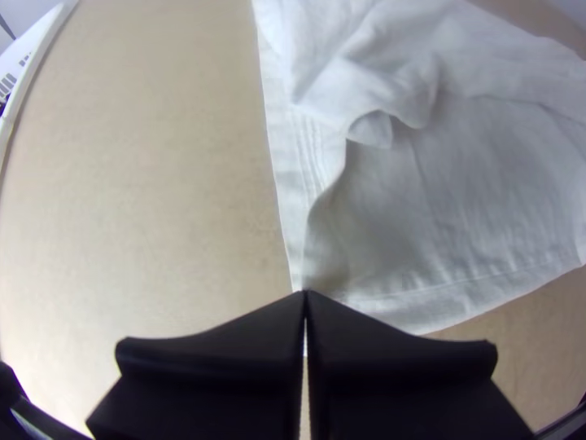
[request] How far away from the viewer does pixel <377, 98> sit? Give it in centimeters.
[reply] 14.1 cm
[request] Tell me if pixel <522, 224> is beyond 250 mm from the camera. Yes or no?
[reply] No
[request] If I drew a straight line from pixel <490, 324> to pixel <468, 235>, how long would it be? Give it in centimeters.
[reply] 5.8 cm
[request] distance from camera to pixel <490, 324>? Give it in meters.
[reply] 0.131 m
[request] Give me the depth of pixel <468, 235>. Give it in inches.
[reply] 5.5 in
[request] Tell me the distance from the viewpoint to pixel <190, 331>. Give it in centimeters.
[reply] 13.4 cm
